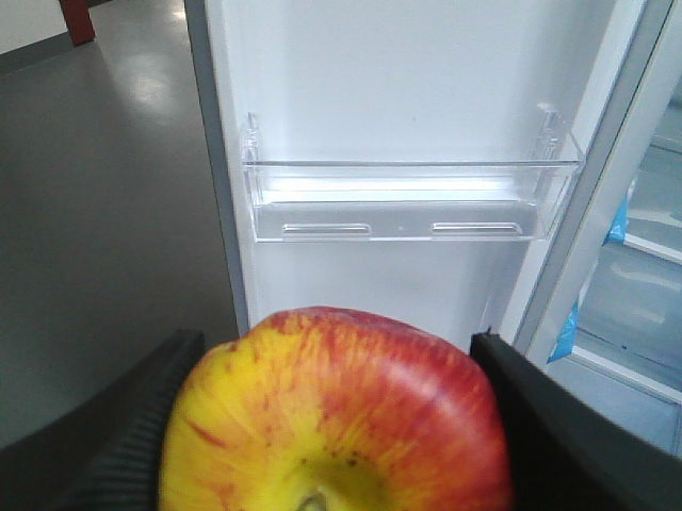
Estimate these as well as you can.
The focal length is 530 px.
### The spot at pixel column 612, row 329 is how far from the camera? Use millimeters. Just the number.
1216

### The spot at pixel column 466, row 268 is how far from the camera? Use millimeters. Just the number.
617

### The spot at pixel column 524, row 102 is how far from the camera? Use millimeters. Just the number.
472

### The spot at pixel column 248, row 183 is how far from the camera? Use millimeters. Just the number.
474

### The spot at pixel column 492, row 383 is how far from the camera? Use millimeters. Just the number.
103

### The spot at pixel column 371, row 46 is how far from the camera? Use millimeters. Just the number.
434

